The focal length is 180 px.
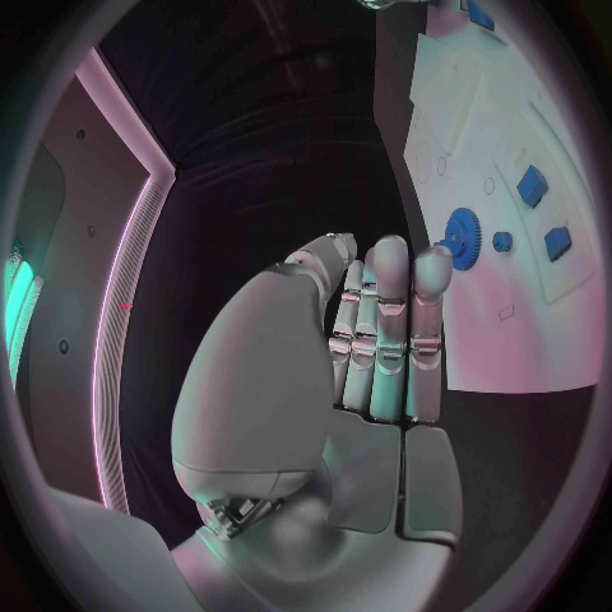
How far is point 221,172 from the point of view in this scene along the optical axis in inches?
40.21

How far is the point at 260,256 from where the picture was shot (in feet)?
2.60

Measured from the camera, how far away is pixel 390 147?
1.234ft

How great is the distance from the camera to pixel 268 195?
85.9 centimetres

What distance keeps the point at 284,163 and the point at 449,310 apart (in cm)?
101.6

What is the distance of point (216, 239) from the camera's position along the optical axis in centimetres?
89.8

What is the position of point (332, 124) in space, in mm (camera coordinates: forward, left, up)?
(871, -150, 932)

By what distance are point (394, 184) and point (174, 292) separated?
136.7cm

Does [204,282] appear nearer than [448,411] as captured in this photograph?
No

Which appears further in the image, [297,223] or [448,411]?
[297,223]

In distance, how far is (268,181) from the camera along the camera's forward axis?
2.893ft

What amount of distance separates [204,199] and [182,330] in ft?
2.43

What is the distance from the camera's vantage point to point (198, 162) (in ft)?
3.78

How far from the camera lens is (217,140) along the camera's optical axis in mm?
1086

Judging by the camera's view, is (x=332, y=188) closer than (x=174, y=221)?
Yes

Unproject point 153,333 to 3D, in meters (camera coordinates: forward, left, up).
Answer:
(0.909, 1.075, -0.153)

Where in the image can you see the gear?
[459, 237]

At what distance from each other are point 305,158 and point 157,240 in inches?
51.96
